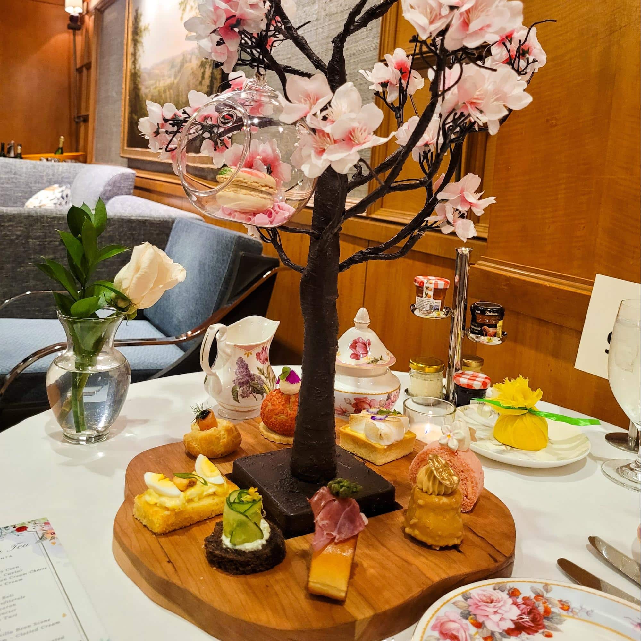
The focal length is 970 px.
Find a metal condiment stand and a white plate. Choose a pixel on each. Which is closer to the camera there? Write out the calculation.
Metal condiment stand: pixel (459, 320), depth ≈ 106.6 cm
White plate: pixel (546, 457), depth ≈ 95.6 cm
Comparison: 95.6 < 106.6
Answer: white plate
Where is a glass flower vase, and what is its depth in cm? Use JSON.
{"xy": [88, 378], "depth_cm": 97.3}
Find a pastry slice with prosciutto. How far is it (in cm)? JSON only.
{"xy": [334, 538], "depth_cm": 72.7}
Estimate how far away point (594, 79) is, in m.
1.149
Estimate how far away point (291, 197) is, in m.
0.766
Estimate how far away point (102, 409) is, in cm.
98.1
